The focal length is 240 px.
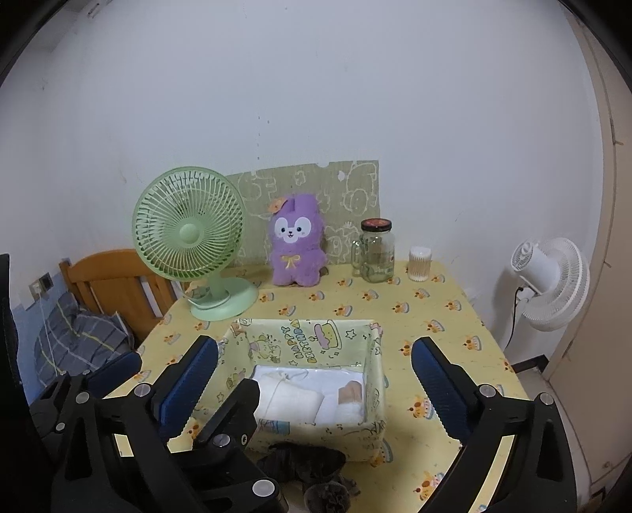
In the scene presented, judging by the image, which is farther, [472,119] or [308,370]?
[472,119]

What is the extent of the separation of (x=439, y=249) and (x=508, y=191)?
303 millimetres

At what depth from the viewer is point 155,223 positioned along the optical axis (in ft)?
1.138

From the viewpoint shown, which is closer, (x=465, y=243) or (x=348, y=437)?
(x=348, y=437)

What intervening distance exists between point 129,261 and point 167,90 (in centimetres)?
59.4

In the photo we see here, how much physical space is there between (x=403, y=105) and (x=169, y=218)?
0.583m

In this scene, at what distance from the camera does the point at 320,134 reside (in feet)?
1.739

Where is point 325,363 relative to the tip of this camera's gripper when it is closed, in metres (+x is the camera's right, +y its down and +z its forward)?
(0.014, 0.095, 0.196)

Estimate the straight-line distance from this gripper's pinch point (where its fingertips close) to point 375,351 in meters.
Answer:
0.145

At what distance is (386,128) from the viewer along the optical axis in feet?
1.668

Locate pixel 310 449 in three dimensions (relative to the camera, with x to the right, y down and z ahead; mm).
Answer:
(-3, 169, 184)

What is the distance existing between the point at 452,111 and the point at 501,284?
0.587 m

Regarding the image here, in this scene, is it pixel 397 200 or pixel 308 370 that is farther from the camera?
pixel 397 200

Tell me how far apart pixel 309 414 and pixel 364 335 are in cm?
12.3

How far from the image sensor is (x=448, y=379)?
7.3 cm

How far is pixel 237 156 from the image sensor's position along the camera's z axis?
22.21 inches

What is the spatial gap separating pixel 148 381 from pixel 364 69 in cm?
82.2

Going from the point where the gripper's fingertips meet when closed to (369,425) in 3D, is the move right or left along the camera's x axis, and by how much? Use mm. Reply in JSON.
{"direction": "right", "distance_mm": 44}

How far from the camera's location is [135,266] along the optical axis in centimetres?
70.1

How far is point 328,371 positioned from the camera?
32.7cm

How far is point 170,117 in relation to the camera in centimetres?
50.9

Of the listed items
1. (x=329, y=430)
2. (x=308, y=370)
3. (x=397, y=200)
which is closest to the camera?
(x=329, y=430)

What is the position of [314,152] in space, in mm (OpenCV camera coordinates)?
(1, -290, 552)

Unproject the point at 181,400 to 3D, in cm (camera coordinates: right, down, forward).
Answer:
(-4.9, 4.8, 7.1)

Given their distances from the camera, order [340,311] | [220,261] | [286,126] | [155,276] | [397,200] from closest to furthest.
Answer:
[220,261] < [340,311] < [286,126] < [397,200] < [155,276]

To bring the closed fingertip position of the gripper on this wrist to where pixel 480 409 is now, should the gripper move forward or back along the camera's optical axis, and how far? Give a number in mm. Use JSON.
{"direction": "back", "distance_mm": 73}

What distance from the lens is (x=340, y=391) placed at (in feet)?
0.926
